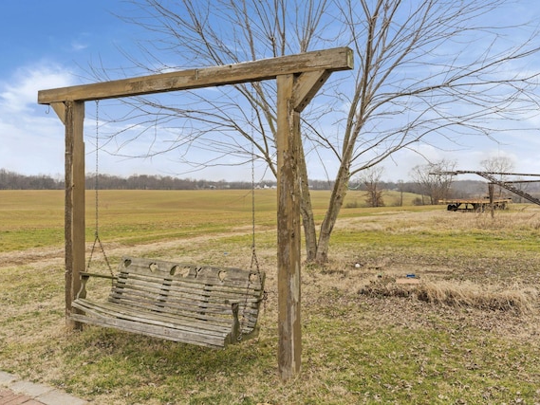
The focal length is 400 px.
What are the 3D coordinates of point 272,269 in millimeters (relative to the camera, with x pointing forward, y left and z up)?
(8500, -61, -1441)

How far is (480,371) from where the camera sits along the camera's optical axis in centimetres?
363

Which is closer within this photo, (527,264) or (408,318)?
(408,318)

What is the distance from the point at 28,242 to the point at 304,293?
11945 millimetres

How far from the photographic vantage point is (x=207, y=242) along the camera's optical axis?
13997 mm

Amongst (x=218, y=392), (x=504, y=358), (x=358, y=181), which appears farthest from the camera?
(x=358, y=181)

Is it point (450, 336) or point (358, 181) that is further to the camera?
point (358, 181)

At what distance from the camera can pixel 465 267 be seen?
8583 mm

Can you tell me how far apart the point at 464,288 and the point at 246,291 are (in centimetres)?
356

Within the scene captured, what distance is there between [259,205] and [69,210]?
41757mm

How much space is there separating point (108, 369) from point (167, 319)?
26.6 inches

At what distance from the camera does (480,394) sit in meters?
3.21

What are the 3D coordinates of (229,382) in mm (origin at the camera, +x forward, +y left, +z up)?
(3455, 354, -1567)

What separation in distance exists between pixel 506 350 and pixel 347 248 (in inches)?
312

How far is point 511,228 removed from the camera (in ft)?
51.6

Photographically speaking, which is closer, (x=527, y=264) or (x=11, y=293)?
(x=11, y=293)

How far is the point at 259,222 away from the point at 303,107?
21.4 metres

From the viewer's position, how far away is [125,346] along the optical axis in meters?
4.28

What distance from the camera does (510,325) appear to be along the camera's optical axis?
15.9ft

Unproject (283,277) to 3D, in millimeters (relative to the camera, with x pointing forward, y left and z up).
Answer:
(3496, -117, -659)

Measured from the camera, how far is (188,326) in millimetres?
3700

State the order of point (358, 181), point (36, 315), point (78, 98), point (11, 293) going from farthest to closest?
1. point (358, 181)
2. point (11, 293)
3. point (36, 315)
4. point (78, 98)

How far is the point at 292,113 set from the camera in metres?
3.41
